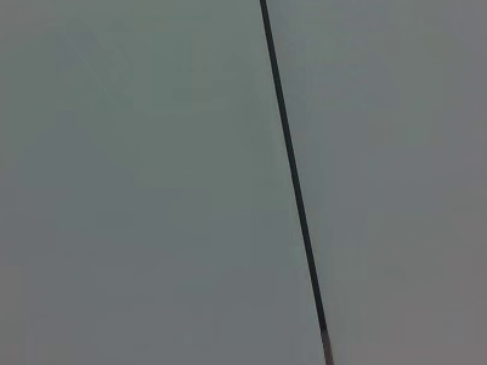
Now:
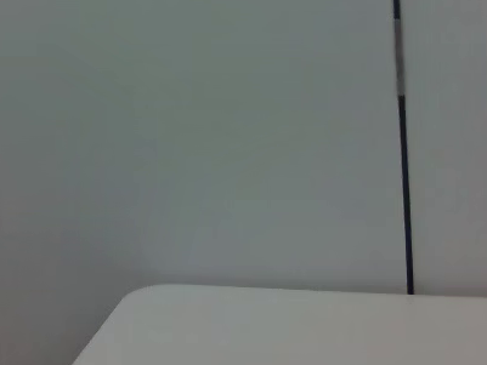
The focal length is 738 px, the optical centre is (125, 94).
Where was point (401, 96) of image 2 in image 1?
out of view
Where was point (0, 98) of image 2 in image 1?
out of view
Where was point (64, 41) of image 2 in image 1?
[13, 362]
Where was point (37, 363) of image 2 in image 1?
out of view
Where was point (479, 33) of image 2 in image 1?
[401, 350]
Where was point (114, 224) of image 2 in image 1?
out of view
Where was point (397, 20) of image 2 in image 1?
[326, 337]
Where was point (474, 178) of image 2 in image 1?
out of view
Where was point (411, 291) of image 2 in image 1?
out of view
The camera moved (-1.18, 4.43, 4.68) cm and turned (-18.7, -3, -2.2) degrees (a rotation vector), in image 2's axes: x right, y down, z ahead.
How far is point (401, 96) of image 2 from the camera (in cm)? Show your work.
Match in image 1: out of view, so can't triangulate
Depth by eye ≈ 43.8 cm
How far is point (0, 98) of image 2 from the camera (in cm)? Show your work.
Match in image 1: out of view, so can't triangulate
Depth by eye ≈ 53.1 cm
